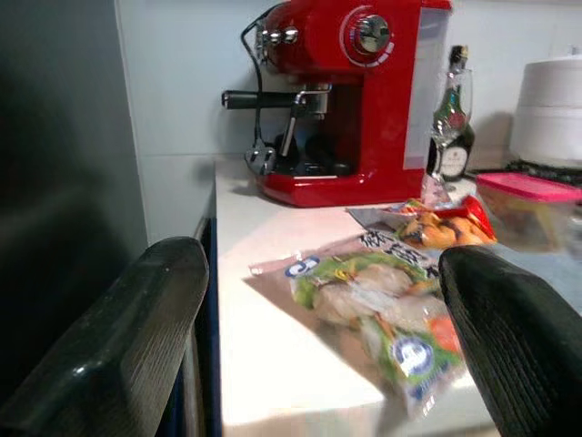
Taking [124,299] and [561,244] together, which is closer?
[124,299]

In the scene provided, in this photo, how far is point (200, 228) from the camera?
29.16 inches

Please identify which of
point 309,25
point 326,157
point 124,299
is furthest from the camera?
point 326,157

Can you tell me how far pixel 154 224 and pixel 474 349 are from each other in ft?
2.35

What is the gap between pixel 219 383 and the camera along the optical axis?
0.716 ft

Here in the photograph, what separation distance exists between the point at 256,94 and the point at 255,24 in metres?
0.10

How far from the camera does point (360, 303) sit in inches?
9.89

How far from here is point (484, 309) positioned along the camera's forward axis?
0.08 m

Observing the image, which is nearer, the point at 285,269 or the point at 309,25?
the point at 285,269

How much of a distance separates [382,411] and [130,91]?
0.63m

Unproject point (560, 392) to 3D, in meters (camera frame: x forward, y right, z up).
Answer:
(0.058, 0.042, -0.027)

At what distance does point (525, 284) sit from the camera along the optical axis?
0.07 meters

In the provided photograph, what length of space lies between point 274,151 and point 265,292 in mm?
290

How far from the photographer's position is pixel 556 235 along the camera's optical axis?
38.1cm

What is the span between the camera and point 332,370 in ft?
0.74

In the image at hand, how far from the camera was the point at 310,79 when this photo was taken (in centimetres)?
51.9

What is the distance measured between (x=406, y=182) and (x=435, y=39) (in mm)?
202

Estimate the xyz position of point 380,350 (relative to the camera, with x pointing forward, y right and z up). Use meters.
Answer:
(0.210, 0.049, -0.073)

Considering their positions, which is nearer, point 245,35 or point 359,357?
point 359,357

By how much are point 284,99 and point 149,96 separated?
252 mm

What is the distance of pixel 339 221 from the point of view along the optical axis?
0.49 metres

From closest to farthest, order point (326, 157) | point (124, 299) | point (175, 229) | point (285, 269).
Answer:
point (124, 299), point (285, 269), point (326, 157), point (175, 229)

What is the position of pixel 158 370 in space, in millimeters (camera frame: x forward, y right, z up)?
(70, -26, -28)
